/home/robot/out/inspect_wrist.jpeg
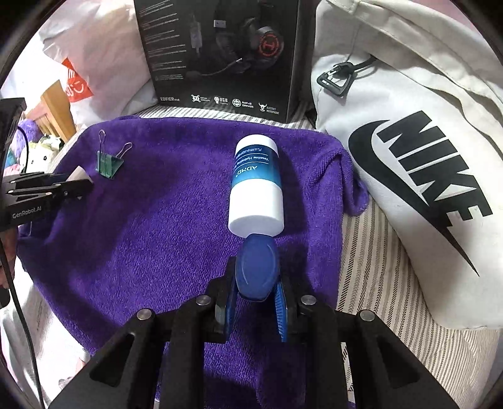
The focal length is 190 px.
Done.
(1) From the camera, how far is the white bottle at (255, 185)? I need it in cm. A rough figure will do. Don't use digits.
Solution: twelve centimetres
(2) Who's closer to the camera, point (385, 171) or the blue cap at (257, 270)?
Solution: the blue cap at (257, 270)
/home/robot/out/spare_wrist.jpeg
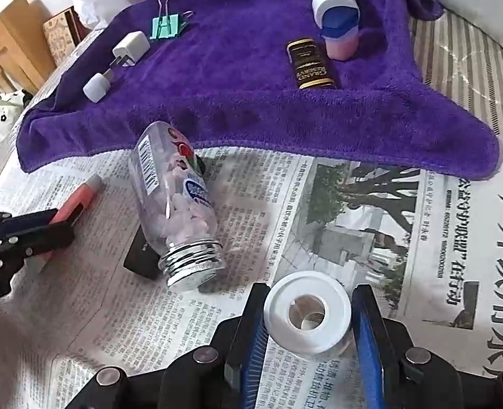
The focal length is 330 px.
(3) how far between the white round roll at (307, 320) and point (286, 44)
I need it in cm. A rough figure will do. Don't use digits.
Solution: twenty centimetres
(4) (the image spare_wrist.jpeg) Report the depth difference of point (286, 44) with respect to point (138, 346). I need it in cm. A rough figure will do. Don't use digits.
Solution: seven centimetres
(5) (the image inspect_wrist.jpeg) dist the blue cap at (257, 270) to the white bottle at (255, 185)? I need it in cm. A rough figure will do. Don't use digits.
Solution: five centimetres
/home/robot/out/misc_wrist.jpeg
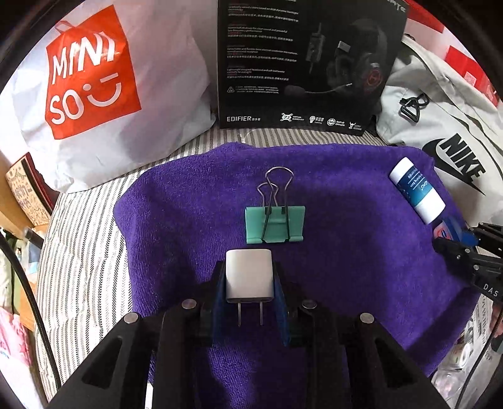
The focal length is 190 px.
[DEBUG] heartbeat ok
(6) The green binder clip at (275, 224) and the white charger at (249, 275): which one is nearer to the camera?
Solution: the white charger
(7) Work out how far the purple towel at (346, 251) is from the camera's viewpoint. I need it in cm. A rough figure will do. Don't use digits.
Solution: thirteen centimetres
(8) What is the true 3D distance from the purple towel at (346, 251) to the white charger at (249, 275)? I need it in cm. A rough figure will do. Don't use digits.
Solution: eight centimetres
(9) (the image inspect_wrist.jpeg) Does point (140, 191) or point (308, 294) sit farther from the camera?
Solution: point (140, 191)
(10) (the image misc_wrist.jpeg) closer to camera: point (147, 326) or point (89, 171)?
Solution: point (147, 326)
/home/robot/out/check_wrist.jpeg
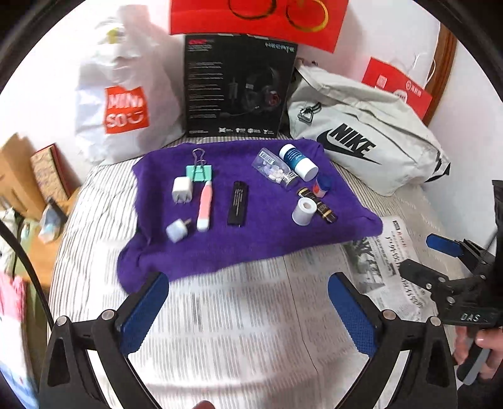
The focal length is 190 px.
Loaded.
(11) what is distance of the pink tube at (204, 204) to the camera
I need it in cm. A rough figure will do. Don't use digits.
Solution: twenty-seven centimetres
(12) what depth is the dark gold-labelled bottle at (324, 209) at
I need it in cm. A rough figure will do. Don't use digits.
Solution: twenty-nine centimetres
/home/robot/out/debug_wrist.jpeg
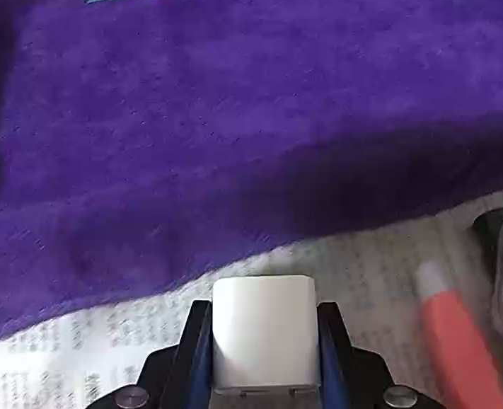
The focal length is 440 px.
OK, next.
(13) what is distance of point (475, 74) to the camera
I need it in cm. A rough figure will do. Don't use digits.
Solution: seventeen centimetres
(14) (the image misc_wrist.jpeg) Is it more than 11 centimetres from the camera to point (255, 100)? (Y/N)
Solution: Y
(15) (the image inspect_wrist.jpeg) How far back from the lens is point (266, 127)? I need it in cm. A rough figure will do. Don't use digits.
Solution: fifteen centimetres
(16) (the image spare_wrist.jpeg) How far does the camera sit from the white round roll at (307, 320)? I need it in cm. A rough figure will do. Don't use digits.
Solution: eleven centimetres
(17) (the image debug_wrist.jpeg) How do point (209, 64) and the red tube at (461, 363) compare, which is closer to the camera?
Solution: the red tube at (461, 363)
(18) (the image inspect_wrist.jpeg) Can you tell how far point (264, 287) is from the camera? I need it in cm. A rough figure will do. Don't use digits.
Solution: nine centimetres
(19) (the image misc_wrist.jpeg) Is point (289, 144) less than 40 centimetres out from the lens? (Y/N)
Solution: Y
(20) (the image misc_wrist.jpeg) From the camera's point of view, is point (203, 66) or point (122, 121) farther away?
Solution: point (203, 66)
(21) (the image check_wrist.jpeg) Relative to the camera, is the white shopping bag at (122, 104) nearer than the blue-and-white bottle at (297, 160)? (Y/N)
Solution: Y
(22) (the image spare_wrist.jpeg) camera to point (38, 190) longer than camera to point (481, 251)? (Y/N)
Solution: Y
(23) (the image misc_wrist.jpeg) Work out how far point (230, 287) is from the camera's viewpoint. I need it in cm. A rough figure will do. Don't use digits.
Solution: ten centimetres
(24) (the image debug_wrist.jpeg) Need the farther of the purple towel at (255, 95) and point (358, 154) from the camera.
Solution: the purple towel at (255, 95)
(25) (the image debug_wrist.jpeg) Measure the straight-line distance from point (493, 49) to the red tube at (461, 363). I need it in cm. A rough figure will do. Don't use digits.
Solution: fifteen centimetres
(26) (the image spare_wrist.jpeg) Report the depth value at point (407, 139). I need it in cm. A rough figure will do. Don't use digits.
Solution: fifteen centimetres
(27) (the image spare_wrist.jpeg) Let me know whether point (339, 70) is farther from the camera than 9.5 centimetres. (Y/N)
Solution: Y
